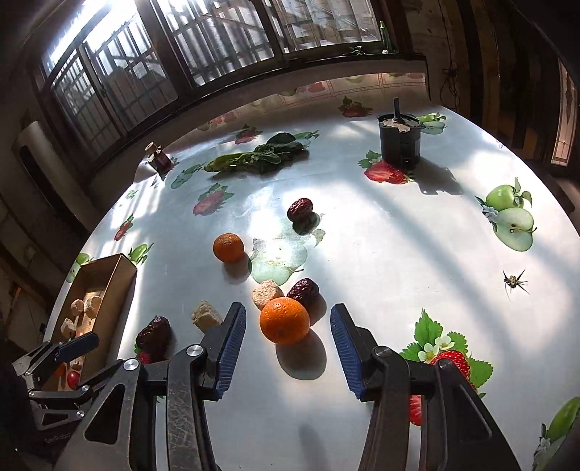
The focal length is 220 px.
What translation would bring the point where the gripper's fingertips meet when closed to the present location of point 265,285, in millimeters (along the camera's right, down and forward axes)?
(-17, -8, 45)

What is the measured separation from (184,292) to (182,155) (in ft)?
1.703

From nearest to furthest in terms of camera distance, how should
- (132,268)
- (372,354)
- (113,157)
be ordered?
(372,354) → (132,268) → (113,157)

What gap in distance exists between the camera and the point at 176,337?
192 millimetres

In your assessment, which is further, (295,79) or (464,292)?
(295,79)

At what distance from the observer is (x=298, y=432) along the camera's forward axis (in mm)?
114

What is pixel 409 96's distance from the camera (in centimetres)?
36.7

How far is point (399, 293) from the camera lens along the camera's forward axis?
0.157 meters

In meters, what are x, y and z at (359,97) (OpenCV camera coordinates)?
(0.170, -0.356, 0.409)

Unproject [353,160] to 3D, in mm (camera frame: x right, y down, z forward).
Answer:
(97, -128, 290)

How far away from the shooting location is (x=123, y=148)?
1175 millimetres

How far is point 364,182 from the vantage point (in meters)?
0.252

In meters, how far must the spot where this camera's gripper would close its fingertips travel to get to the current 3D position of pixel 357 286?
0.072

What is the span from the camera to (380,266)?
0.178m

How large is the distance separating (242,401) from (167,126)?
1477 mm

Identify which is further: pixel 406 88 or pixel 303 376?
pixel 406 88

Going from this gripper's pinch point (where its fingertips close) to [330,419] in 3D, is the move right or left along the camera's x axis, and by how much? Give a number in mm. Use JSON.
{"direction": "right", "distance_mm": 28}

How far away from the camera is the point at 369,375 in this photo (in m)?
0.068

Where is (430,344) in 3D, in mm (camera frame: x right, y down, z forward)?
(102, 67, 123)

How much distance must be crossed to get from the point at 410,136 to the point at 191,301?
320mm

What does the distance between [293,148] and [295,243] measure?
0.189 metres

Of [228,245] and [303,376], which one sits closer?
[303,376]

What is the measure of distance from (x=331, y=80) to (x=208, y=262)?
18.56 inches

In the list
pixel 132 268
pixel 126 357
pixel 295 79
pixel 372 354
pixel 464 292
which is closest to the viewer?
pixel 372 354

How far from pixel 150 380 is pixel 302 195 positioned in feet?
0.820

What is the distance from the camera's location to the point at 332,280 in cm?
18.5

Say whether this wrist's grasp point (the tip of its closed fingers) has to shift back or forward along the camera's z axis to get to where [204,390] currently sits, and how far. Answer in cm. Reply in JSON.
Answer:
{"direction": "back", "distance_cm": 7.0}
